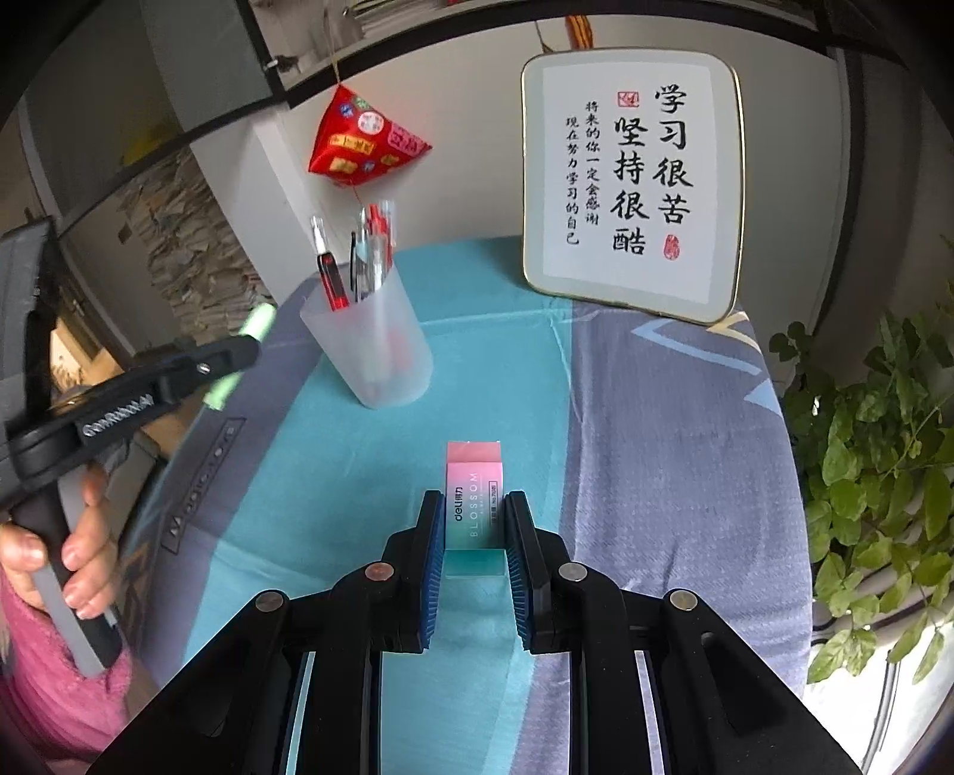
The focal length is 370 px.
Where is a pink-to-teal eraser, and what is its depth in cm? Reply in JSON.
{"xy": [474, 495], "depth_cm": 12.0}
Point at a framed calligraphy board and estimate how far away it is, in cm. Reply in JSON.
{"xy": [632, 179], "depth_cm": 23.3}
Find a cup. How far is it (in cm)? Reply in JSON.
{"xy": [382, 352], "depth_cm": 24.5}
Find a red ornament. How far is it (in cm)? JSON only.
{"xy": [364, 143], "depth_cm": 44.8}
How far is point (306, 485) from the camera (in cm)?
25.3
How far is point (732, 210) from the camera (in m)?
0.20
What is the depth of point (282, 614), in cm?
6.0
